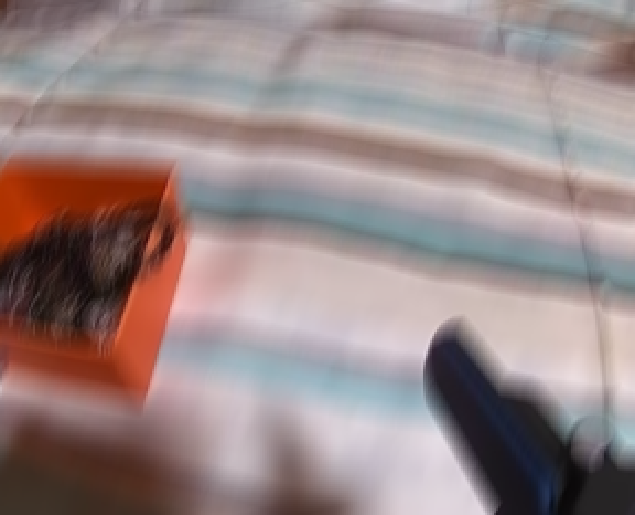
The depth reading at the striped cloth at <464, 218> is 312 mm.
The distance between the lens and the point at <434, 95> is 392 mm.
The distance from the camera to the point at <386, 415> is 225 mm.
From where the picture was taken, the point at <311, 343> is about 246 mm away.
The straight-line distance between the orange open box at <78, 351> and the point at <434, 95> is 325 mm.
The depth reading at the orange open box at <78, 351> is 187 mm.
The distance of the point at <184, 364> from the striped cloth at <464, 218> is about 186 mm.
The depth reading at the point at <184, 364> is 235 mm.
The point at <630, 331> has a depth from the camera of 261 mm.
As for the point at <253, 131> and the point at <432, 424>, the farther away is the point at <253, 131>.
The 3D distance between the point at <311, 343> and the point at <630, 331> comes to 188 mm.
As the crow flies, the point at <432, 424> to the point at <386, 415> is 22 mm.
